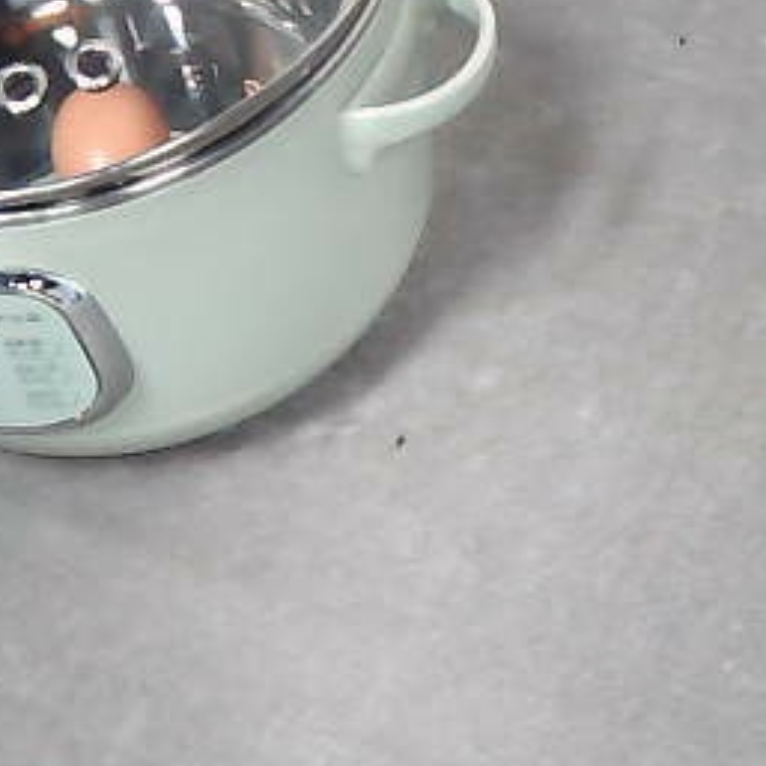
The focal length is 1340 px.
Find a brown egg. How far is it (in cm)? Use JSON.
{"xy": [105, 129], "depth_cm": 49.0}
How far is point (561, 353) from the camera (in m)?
0.505
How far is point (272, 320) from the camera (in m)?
0.443
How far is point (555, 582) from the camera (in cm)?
45.7
